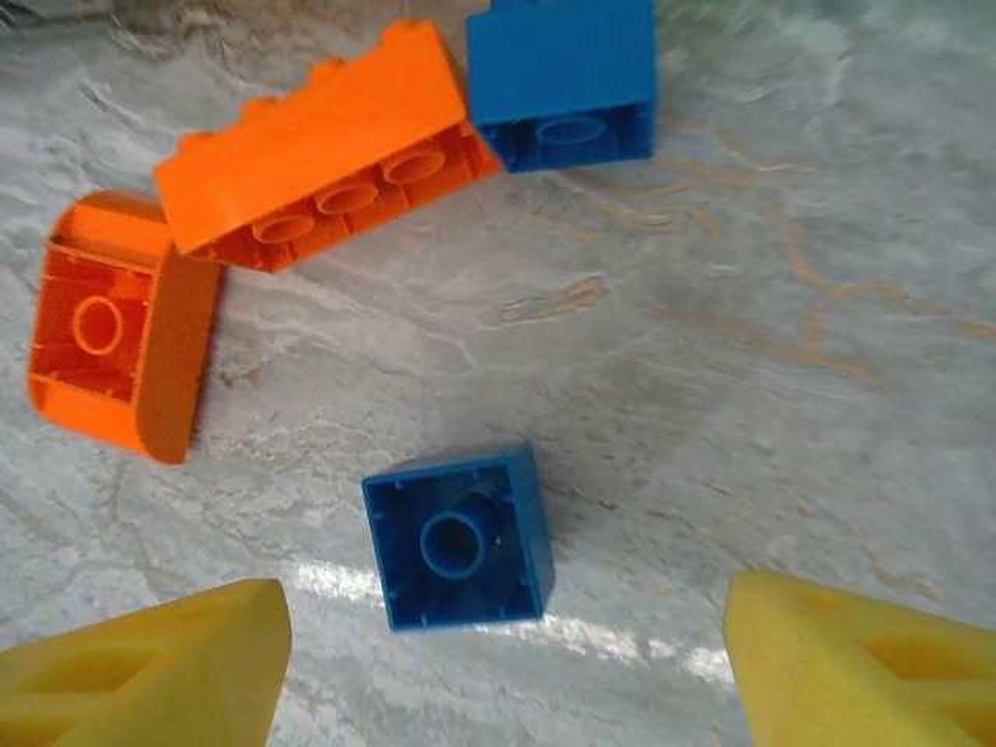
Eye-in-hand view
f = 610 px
Looking at the gripper, you'd find the long orange brick at pixel (x=319, y=148) off to the left in this shot.
The long orange brick at pixel (x=319, y=148), as compared with the short orange brick at pixel (x=112, y=327), is found further to the right in the image.
